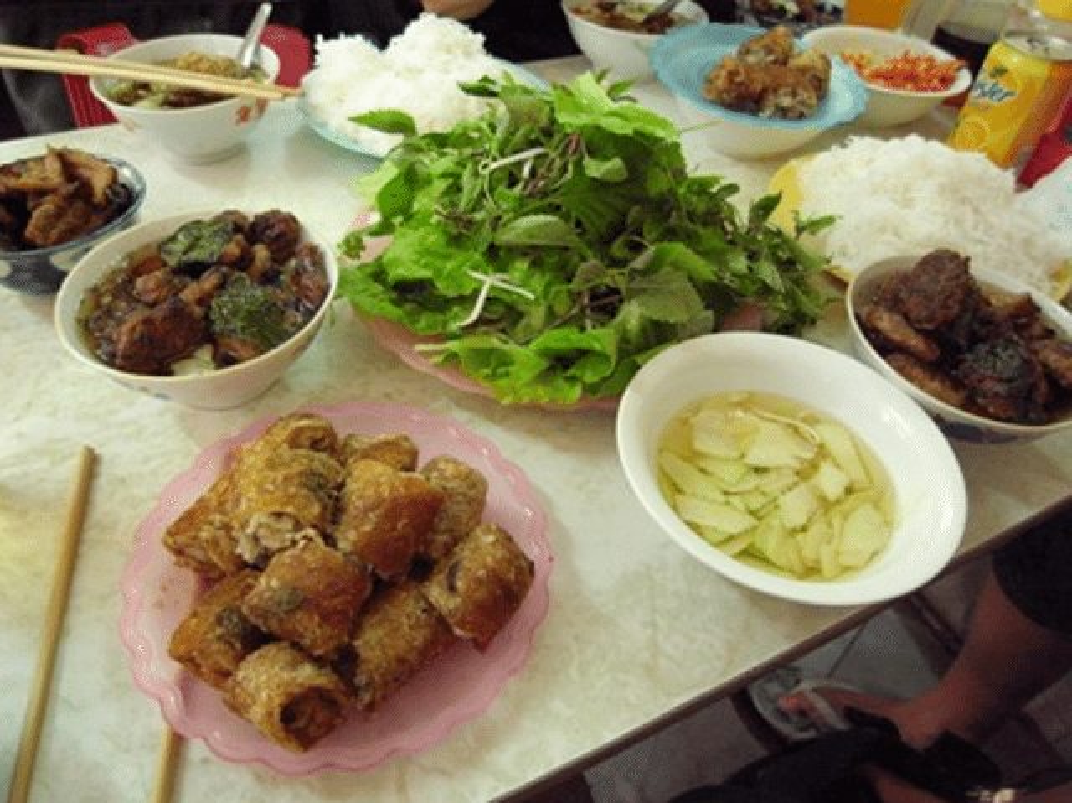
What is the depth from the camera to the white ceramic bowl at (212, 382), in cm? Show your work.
Edges: (53, 302), (332, 302)
True size across the view ≈ 14.9 cm
Size in the image = 332 - 53 = 279 px
Focal length ≈ 840 px
Distance from the camera = focal length × true size / size in the image = 840 × 14.9 / 279 = 44.9 cm
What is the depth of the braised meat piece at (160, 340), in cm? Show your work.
Edges: (117, 334), (205, 334)
True size across the view ≈ 4.5 cm
Size in the image = 205 - 117 = 88 px
Distance from the camera = focal length × true size / size in the image = 840 × 4.5 / 88 = 43.0 cm
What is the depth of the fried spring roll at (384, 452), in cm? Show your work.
Edges: (340, 445), (419, 454)
True size across the view ≈ 3.8 cm
Size in the image = √((419 - 340)² + (454 - 445)²) = 80 px
Distance from the camera = focal length × true size / size in the image = 840 × 3.8 / 80 = 39.9 cm
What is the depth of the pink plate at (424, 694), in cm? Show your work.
Edges: (123, 588), (548, 588)
True size across the view ≈ 18.4 cm
Size in the image = 548 - 123 = 425 px
Distance from the camera = focal length × true size / size in the image = 840 × 18.4 / 425 = 36.4 cm
